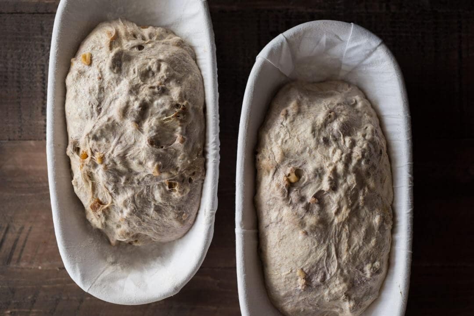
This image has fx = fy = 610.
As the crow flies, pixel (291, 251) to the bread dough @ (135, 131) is 173mm.
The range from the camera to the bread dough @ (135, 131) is 535mm.
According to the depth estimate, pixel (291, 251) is 534mm from the camera.
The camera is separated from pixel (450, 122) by 606mm.
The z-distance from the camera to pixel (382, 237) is 537mm.
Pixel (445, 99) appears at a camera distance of 605mm.
